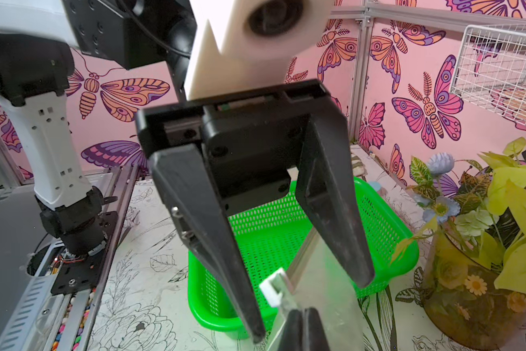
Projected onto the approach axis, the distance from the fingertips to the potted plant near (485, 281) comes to 0.203 m.
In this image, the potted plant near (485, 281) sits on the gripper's right.
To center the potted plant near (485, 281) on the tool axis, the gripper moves 0.242 m to the right and 0.198 m down.
